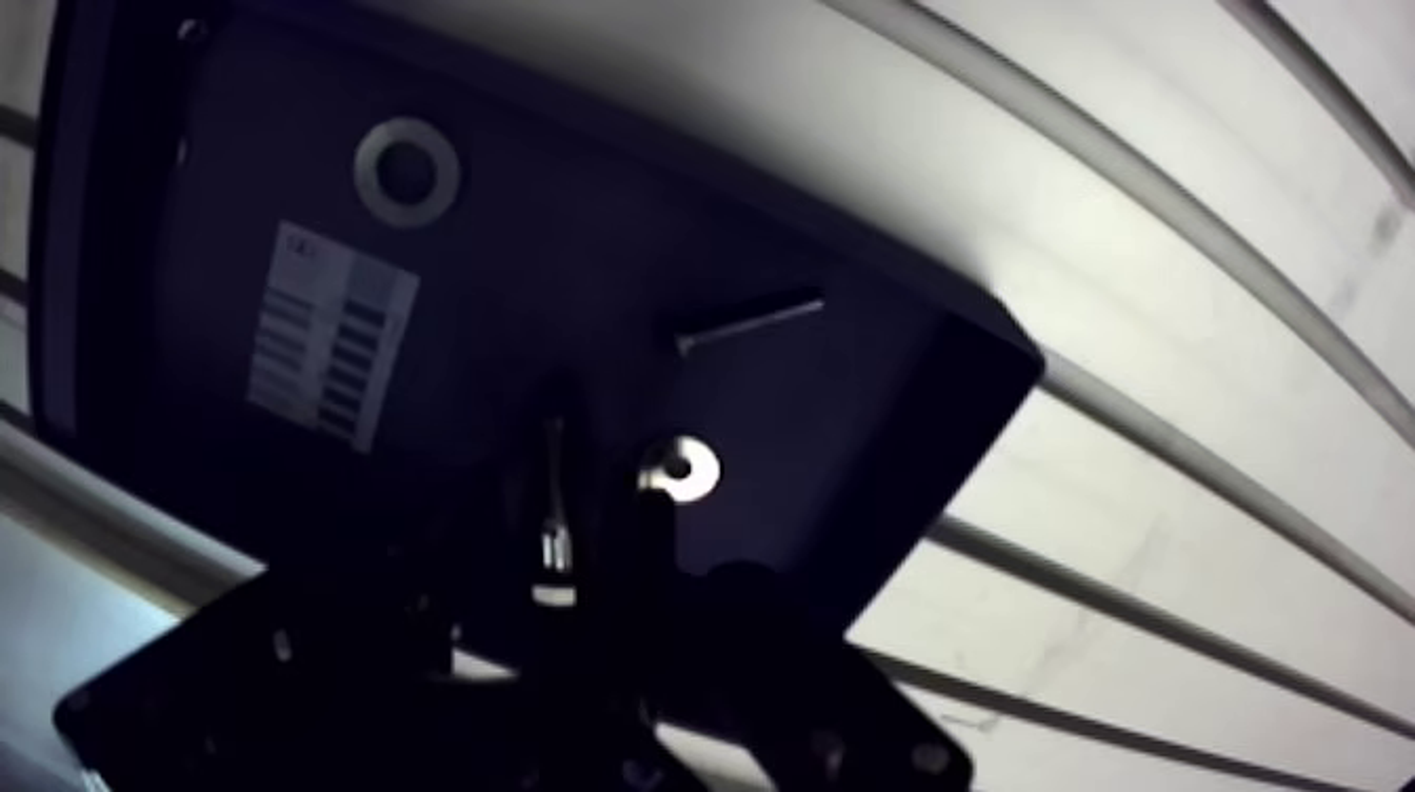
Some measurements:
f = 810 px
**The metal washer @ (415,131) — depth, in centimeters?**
14.5

